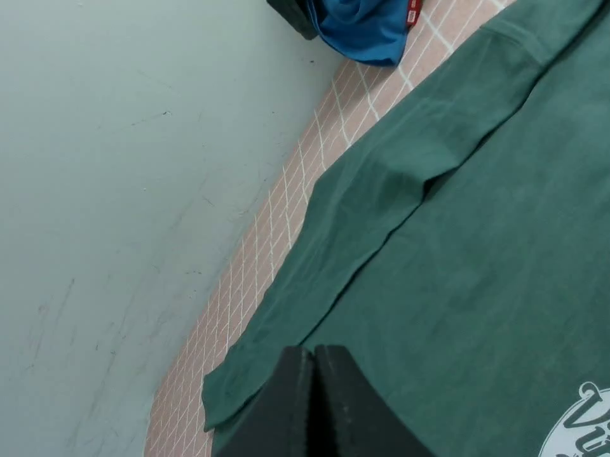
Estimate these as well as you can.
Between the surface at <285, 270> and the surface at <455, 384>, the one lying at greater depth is the surface at <285, 270>.
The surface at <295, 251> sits 64.6 centimeters from the camera.
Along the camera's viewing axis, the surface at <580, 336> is 25.9 centimeters out.
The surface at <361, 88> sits 64.2 centimeters from the camera.
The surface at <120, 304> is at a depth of 100.1 centimeters.
